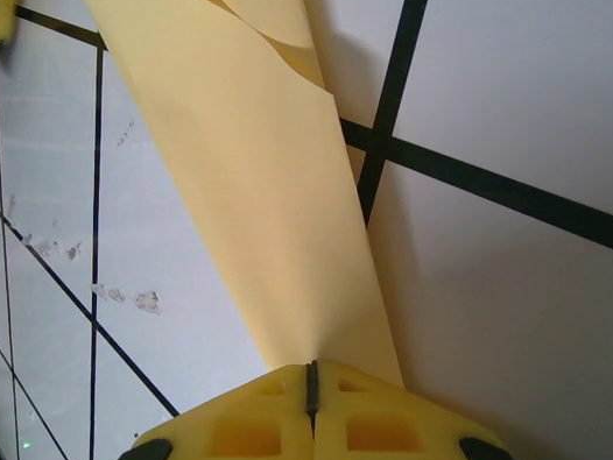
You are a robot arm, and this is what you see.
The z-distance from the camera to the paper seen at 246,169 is 9cm.
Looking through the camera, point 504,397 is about 7cm away.
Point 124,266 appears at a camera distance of 15cm.
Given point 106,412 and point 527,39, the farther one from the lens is point 106,412.
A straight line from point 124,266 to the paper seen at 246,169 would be 7cm long.
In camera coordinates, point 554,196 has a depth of 6cm.
